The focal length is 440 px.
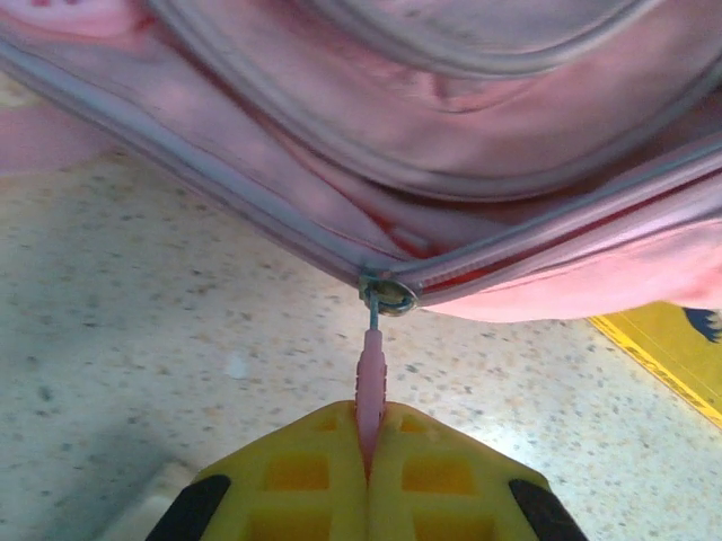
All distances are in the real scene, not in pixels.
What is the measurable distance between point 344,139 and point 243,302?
7.9cm

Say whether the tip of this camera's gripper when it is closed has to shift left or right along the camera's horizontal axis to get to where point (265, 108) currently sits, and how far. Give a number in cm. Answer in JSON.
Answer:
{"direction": "left", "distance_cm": 2.7}

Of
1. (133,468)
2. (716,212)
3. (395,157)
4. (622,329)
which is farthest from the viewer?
(622,329)

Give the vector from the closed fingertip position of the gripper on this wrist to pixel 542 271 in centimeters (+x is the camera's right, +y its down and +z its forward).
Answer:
(4.0, -3.4, 0.8)

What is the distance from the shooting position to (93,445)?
0.502 feet

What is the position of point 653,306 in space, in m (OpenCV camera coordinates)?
(0.144, 0.018, 0.214)

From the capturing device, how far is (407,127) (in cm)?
12.8

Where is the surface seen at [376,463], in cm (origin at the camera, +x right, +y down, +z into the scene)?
(0.2, 3.0, 6.7)

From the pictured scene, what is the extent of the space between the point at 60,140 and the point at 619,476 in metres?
0.286

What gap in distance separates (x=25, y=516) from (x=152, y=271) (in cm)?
9.1

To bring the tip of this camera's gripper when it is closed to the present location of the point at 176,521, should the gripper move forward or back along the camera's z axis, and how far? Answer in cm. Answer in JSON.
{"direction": "back", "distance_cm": 4.0}

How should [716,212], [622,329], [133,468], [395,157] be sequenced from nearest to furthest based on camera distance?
[716,212] < [395,157] < [133,468] < [622,329]

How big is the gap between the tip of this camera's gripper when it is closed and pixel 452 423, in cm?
11.3

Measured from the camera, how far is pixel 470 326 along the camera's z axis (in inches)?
7.82

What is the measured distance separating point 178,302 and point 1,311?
0.185 feet

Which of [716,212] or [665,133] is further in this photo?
[665,133]

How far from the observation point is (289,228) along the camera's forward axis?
110 millimetres

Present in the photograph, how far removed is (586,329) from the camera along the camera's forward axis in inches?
8.54

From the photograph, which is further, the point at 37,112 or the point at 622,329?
the point at 622,329

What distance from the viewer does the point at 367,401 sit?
82 millimetres

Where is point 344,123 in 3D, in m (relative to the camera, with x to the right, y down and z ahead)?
(-0.005, -0.041, 0.124)

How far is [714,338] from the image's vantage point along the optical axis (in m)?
0.225

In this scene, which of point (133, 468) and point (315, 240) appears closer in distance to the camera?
point (315, 240)

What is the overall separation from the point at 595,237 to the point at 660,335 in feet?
0.525

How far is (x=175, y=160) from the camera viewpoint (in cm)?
11.0

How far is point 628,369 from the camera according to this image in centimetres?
22.4

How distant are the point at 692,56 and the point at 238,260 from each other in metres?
0.161
